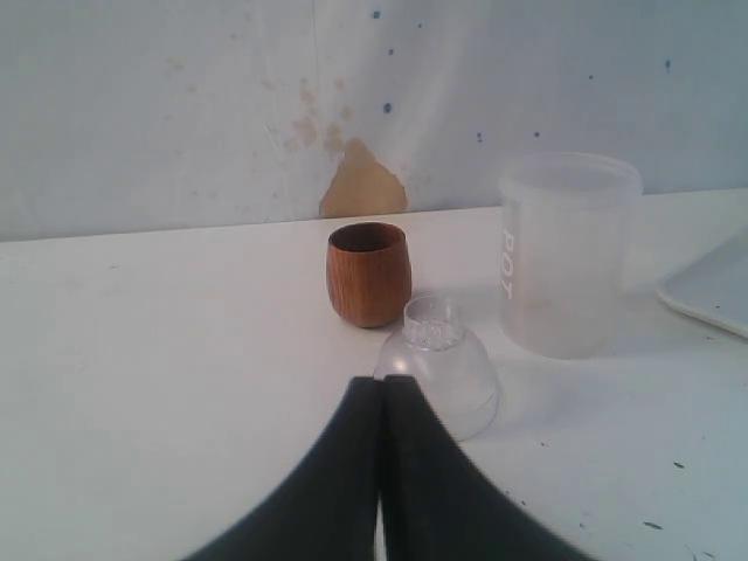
**Which is closest to the camera between the white tray and the frosted translucent cup at [569, 250]?**
The frosted translucent cup

**Find the true width of the brown wooden cup at [371, 272]. [centimetres]**
Approx. 7.3 cm

**Between the frosted translucent cup at [569, 250] and the white tray at [713, 286], what's the distance in centimetres?**
Approx. 21.3 cm

